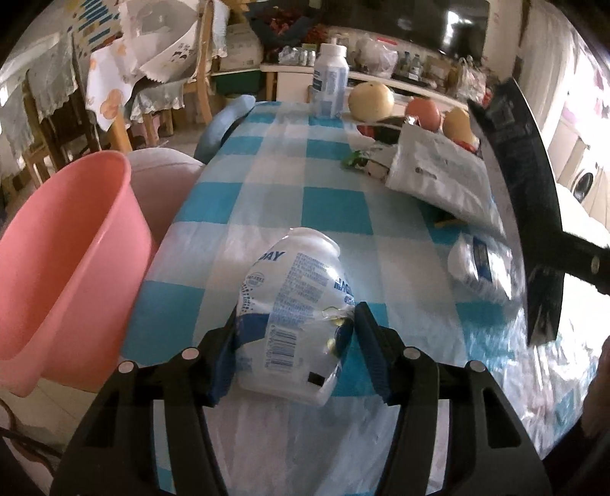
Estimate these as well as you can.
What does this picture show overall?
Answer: A black gripper is closing around a white and blue plastic bottle on a checked tablecloth, with packaging and round produce further back in a cluttered room.
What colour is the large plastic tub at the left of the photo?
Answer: The tub is pink.
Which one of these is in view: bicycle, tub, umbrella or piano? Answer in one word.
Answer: Tub
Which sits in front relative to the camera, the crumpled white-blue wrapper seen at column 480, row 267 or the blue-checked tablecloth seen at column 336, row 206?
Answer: The crumpled white-blue wrapper
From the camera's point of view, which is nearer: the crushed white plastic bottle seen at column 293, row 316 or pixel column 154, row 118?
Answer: The crushed white plastic bottle seen at column 293, row 316
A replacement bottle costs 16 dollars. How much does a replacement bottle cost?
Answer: 16 dollars
